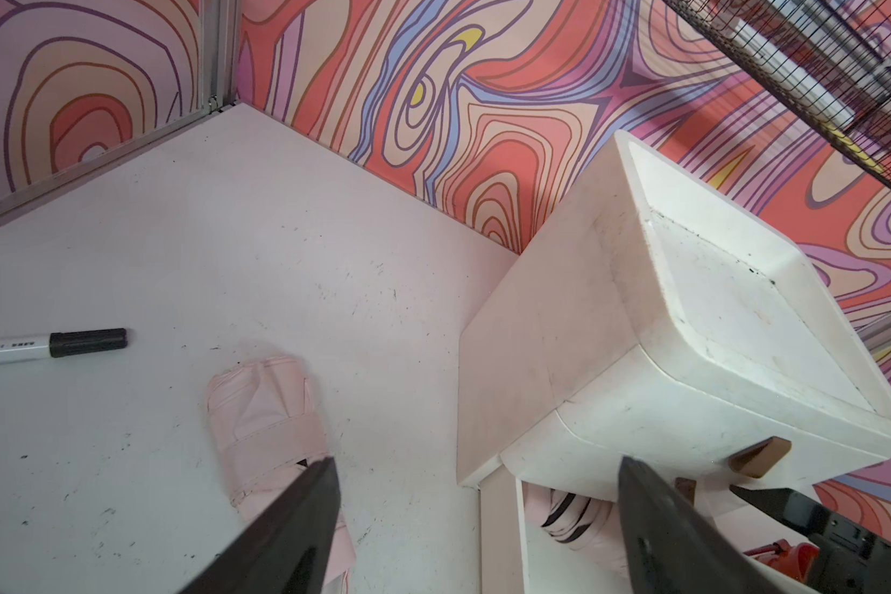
<question>Quick one: fingertip distance to the marker pen at (x=59, y=344) in meters?</question>
<answer>0.328 meters.</answer>
